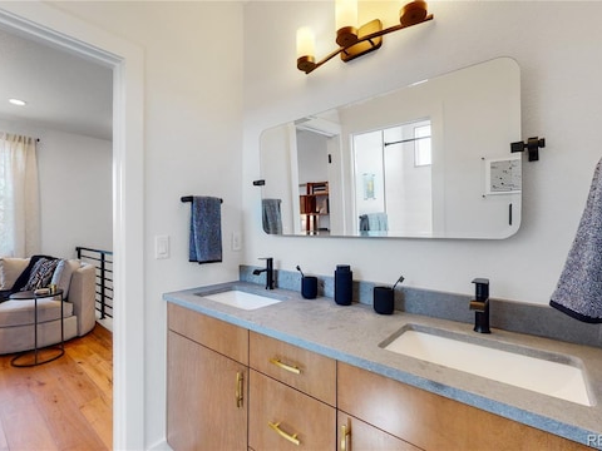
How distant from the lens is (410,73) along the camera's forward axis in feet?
4.48

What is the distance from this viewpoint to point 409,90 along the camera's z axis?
135cm

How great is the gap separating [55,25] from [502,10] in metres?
1.73

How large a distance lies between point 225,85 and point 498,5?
4.55 feet

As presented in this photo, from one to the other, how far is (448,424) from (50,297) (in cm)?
333

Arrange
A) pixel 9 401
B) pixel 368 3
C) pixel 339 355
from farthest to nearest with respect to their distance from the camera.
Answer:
pixel 9 401 > pixel 368 3 > pixel 339 355

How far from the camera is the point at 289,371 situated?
1024 mm

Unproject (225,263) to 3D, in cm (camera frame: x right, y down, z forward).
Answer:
(-49, 24, 187)

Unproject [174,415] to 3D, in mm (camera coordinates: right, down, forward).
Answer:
(-647, 964, 1466)

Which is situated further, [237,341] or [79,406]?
[79,406]

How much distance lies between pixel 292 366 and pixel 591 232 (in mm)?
844

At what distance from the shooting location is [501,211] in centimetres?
116

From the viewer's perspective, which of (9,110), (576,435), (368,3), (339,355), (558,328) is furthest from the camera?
(9,110)

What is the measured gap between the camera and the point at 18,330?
251cm

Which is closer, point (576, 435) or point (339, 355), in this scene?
point (576, 435)

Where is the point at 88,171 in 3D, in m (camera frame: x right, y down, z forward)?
(-3.22, -0.82, 4.21)

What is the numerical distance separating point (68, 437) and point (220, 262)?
1336 millimetres

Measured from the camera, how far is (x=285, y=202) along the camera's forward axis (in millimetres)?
1797

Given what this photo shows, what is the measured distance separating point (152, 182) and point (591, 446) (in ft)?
5.53

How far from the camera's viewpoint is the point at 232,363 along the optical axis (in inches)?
47.6

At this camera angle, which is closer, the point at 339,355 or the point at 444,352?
the point at 339,355

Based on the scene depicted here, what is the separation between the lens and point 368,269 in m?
1.48

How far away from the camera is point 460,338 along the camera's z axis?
1.10m
